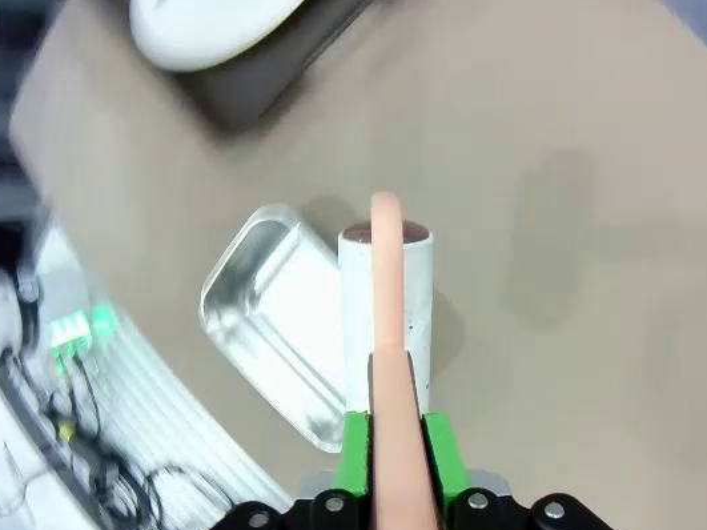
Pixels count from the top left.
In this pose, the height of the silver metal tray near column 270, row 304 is 53 mm.
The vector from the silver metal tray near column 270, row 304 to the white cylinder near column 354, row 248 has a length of 275 mm.
